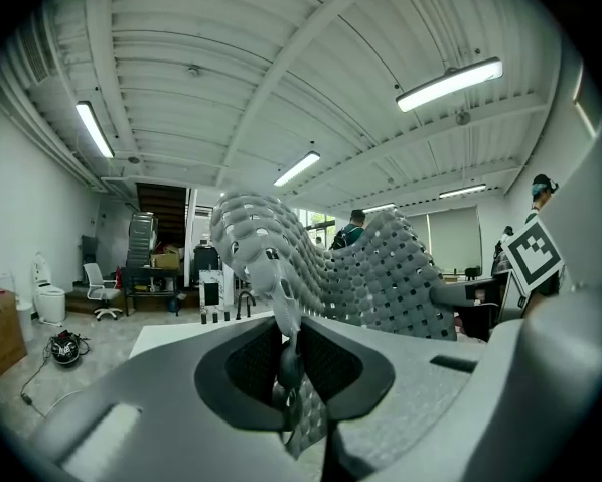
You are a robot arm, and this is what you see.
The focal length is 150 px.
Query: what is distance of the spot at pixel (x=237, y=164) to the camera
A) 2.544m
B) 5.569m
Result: A
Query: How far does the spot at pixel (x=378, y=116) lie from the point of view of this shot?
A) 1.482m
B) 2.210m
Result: A
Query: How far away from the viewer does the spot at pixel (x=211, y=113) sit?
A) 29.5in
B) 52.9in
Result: B
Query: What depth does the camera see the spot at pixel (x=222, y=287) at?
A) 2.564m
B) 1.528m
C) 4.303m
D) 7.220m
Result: A
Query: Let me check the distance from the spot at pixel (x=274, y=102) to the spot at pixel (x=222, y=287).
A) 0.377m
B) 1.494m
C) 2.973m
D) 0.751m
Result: C
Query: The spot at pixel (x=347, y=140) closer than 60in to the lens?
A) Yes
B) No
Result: B
